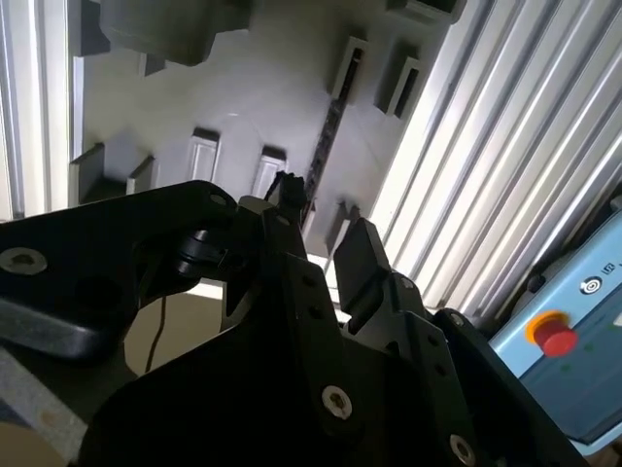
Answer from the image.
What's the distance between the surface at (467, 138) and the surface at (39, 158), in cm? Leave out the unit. 30.4
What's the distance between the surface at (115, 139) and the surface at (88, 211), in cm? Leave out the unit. 20.2
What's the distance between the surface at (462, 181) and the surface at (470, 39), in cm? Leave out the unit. 10.0
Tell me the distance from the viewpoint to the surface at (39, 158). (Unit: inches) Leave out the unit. 10.4
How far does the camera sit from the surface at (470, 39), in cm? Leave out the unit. 24.6
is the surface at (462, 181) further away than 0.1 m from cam yes
